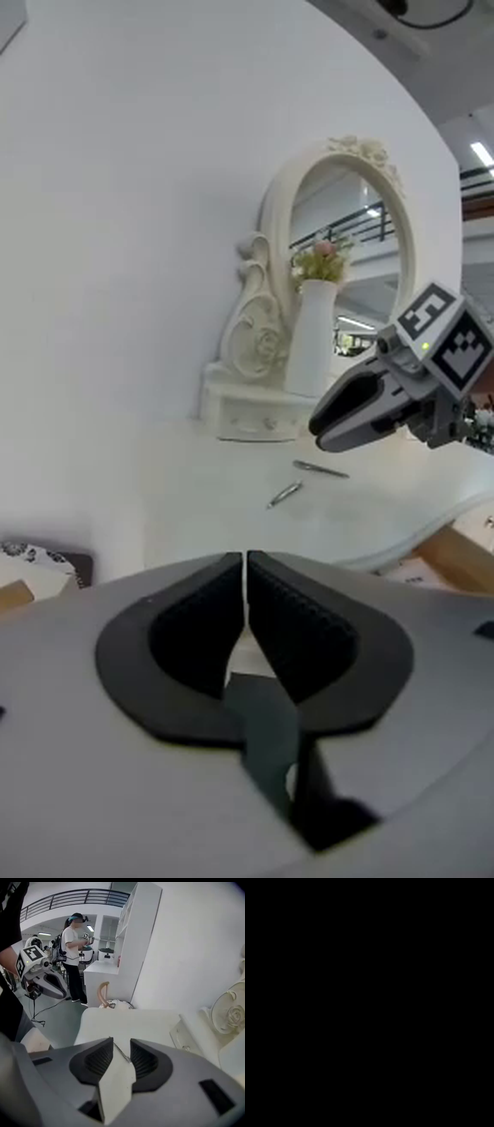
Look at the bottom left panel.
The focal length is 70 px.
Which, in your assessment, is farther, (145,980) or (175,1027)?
(145,980)

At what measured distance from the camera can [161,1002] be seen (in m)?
0.456

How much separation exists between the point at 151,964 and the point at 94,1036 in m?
0.680

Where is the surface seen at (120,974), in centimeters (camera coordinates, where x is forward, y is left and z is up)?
(74.1, 2.4, 32.0)

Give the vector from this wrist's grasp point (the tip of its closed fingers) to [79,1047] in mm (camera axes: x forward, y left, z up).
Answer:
(-41, 43, 7)

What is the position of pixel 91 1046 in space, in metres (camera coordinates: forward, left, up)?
(0.072, 0.036, -0.048)

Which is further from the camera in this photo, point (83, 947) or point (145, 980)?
point (83, 947)

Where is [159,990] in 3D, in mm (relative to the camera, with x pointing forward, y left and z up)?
(479, -266, 102)

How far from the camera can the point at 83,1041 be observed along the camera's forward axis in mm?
165

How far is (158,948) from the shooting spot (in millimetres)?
458

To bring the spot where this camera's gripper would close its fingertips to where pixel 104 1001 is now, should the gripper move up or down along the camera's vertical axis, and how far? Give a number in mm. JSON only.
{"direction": "up", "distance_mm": 74}

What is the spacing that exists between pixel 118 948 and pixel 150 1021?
4.363 feet

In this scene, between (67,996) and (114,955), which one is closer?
(114,955)

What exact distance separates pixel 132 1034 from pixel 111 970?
79.1 centimetres

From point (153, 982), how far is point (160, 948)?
11.18 inches

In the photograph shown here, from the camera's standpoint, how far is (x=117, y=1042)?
181 millimetres

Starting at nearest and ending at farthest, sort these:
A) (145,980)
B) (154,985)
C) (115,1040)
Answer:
1. (115,1040)
2. (154,985)
3. (145,980)

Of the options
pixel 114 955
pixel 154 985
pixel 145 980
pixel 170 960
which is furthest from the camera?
pixel 114 955

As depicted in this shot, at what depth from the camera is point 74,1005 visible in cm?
123.6

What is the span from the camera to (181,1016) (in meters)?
0.184

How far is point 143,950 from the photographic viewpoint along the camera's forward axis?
2.005 ft

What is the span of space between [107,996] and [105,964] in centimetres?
60.5

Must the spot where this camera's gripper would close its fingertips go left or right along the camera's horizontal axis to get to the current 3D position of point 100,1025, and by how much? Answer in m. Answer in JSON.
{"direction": "left", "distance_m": 0.065}

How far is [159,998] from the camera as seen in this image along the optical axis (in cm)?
48.1

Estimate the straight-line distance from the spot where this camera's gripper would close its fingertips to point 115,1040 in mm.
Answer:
93

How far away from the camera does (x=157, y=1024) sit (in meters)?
0.258

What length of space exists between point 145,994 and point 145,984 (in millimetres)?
101
